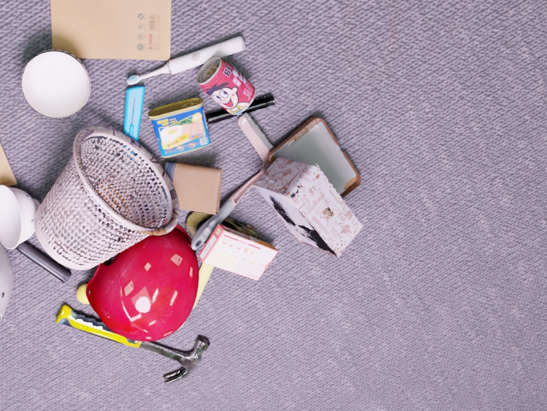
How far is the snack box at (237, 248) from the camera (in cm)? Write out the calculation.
Edge pixels: (206, 241), (267, 266)
True span across the view ~ 12.9 cm
Span in pixels = sqrt((267 - 206)**2 + (266 - 241)**2) = 66 px
Focal length ~ 580 px
Depth = focal length * true span / span in pixels = 580 * 12.9 / 66 = 113.4 cm
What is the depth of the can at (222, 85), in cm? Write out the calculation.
Edge pixels: (202, 64), (249, 106)
True span across the view ~ 11.2 cm
Span in pixels = sqrt((249 - 202)**2 + (106 - 64)**2) = 63 px
Depth = focal length * true span / span in pixels = 580 * 11.2 / 63 = 103.1 cm
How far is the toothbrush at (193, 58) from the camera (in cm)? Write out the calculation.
Edge pixels: (126, 82), (244, 42)
True span across the view ~ 22.3 cm
Span in pixels = sqrt((244 - 126)**2 + (82 - 42)**2) = 125 px
Depth = focal length * true span / span in pixels = 580 * 22.3 / 125 = 103.5 cm
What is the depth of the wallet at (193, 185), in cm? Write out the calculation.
Edge pixels: (165, 170), (222, 170)
True span across the view ~ 10.8 cm
Span in pixels = 222 - 165 = 57 px
Depth = focal length * true span / span in pixels = 580 * 10.8 / 57 = 109.9 cm
